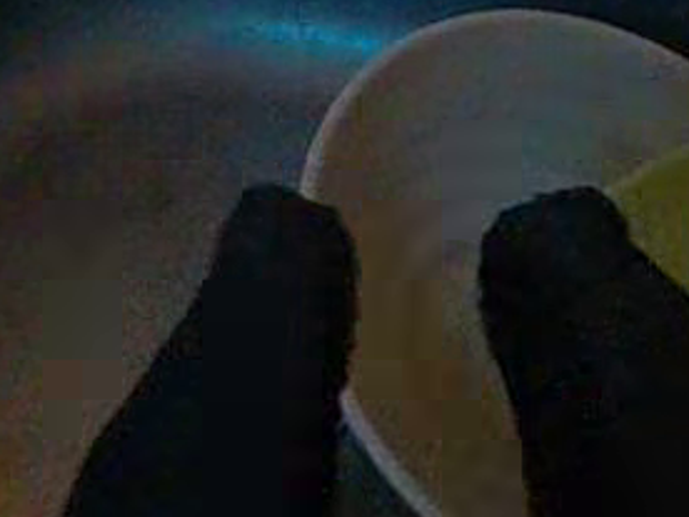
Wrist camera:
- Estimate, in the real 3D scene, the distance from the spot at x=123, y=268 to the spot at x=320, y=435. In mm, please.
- 249 mm
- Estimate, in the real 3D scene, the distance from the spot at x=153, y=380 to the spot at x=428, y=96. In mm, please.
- 211 mm
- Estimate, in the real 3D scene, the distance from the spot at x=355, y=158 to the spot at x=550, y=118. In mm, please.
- 65 mm
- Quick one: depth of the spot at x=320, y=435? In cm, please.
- 7.2 cm
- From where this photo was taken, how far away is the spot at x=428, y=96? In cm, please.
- 27.5 cm
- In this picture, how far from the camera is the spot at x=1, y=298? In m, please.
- 0.305 m
